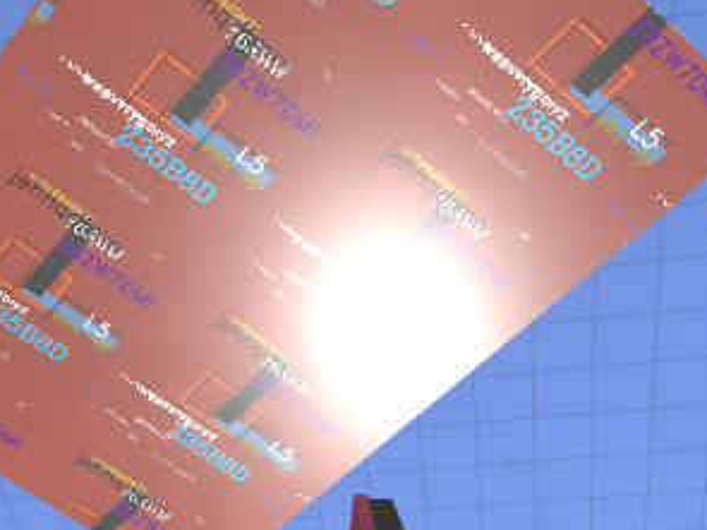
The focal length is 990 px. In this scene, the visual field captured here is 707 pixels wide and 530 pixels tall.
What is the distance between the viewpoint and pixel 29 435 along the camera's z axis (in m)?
0.284

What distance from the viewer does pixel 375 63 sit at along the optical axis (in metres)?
0.230

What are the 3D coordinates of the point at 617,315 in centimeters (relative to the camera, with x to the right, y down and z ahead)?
(7.2, 1.4, 28.8)

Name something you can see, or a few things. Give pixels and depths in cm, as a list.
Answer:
- book (272, 159): 24.2 cm

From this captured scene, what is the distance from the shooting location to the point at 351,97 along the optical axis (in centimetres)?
23.4

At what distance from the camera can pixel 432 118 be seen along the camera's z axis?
23.8 centimetres

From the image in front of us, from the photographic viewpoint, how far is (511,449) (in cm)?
31.2

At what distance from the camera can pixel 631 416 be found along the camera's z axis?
306 mm

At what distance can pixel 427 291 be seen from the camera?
26.4cm

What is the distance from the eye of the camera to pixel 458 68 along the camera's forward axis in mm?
232
